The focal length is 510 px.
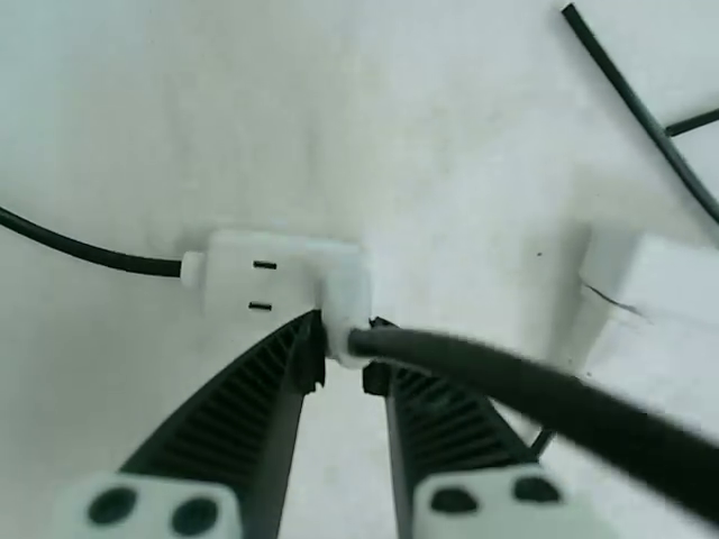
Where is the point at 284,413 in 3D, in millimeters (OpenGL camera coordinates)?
(-14, -31, -103)

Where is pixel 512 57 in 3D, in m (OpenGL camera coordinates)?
(0.049, 0.063, -0.158)

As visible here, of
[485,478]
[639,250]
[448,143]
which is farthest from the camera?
[448,143]

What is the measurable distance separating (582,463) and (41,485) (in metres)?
0.182

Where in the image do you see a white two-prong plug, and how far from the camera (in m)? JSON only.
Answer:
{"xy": [346, 301], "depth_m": 0.138}

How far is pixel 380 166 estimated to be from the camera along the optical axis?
16.1 cm

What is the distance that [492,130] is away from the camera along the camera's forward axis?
0.160 meters

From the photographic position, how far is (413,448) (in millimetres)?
88

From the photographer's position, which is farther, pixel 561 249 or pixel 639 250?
pixel 561 249

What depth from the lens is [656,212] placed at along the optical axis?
0.164 m

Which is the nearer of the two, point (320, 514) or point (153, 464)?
point (153, 464)

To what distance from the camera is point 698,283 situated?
0.138m

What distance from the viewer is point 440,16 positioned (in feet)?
0.513

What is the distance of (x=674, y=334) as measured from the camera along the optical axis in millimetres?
168

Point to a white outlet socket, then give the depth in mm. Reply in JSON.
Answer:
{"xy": [253, 282], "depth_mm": 157}

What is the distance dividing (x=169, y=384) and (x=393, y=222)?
0.091 m

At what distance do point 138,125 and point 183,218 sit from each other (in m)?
0.032

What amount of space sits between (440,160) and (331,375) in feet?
0.257

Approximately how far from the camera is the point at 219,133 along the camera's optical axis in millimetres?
160
